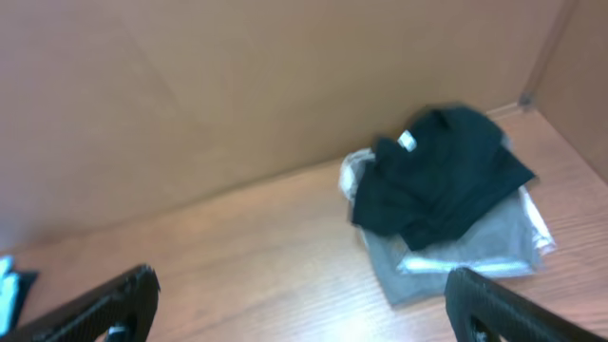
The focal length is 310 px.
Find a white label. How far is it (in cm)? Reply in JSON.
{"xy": [406, 141], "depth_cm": 52.0}
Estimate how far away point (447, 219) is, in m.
0.475
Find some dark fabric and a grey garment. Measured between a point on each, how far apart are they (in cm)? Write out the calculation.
Dark fabric: at (429, 188), depth ≈ 48.6 cm
Grey garment: at (501, 237), depth ≈ 45.2 cm
Offset across the image ≈ 11.6 cm
Depth offset = 48.6 - 45.2 = 3.4 cm
Total distance = √(offset across the image² + depth offset²) = √(11.6² + 3.4²) = 12.1 cm
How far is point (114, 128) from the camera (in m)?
0.517
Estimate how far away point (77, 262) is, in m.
0.718
